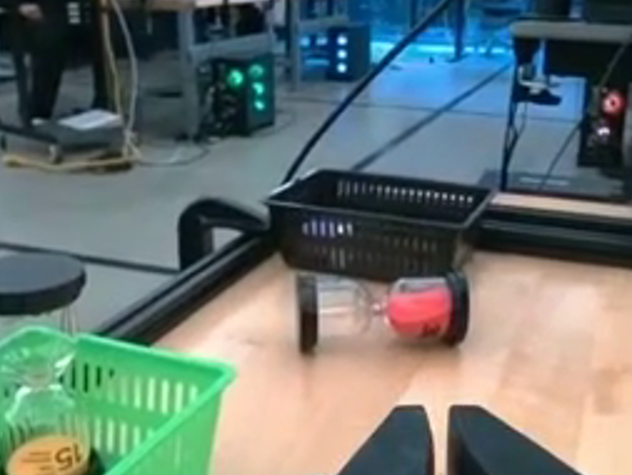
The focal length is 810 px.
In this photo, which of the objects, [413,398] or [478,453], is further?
[413,398]

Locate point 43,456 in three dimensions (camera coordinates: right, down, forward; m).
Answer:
(-0.112, 0.090, 0.333)

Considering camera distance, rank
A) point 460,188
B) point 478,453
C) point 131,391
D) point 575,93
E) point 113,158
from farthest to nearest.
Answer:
point 113,158, point 575,93, point 460,188, point 131,391, point 478,453

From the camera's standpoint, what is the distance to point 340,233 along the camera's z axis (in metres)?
0.584

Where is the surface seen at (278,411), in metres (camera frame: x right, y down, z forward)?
(-0.019, 0.090, 0.413)

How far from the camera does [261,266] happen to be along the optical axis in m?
0.611

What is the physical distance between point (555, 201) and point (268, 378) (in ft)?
1.349

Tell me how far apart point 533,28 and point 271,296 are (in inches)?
26.16

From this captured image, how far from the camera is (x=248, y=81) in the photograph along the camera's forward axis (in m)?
4.644

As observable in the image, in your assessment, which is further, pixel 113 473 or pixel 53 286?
pixel 53 286

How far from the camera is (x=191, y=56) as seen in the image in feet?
14.901

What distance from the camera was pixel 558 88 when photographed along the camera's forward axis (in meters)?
1.096

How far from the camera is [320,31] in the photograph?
4.922 metres

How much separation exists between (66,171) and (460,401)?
3.833 m

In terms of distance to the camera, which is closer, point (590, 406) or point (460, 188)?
point (590, 406)

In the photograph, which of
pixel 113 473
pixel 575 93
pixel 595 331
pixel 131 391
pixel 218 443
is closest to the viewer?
pixel 113 473

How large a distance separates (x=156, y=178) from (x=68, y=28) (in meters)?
0.913

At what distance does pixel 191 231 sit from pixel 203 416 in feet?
1.120

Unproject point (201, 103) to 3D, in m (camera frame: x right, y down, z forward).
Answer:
(-0.635, -0.739, 4.624)

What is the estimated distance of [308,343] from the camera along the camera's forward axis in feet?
1.546

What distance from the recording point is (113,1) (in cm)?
396.0

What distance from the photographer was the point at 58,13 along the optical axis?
405.0 cm

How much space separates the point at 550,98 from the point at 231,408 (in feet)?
2.782
